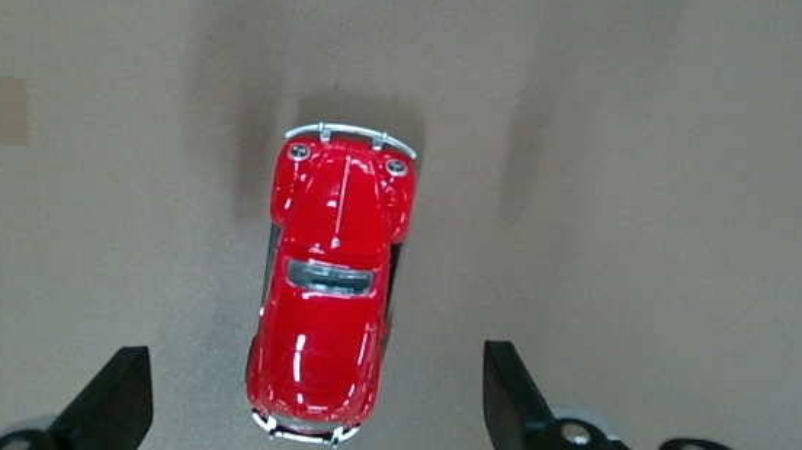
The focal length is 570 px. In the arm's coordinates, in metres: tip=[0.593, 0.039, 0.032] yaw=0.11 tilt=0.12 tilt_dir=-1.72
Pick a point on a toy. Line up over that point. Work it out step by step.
Toy: pixel (343, 190)
Where the gripper would land: (323, 336)
Offset right in the image ≈ 0.006 m
Offset up in the image ≈ 0.045 m
Image right, in the arm's axes = (cos(yaw), sin(yaw)) = (cos(0.11), sin(0.11)) = (0.994, 0.110)
Image up, in the arm's axes = (-sin(yaw), cos(yaw)) = (-0.110, 0.994)
Move = offset right × image right + offset up × image up = 0.006 × (0.994, 0.110) + 0.045 × (-0.110, 0.994) = (0.001, 0.045) m
New position = tip + move = (0.593, 0.039) + (0.001, 0.045) = (0.594, 0.084) m
Distance to move = √(0.001² + 0.045²) = 0.045 m
Lined up before the move (within 0.02 m)? 0.045 ≥ 0.02, so no
